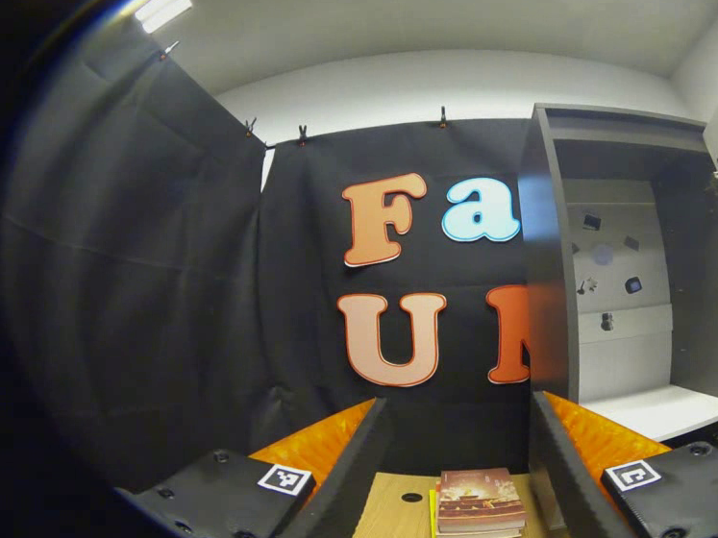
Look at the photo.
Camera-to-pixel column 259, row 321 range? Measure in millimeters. 368 mm
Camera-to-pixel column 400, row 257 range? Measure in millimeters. 310 mm
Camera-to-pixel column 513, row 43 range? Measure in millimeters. 572 mm
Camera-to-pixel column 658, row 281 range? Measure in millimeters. 154 mm
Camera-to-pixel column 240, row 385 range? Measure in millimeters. 323 mm
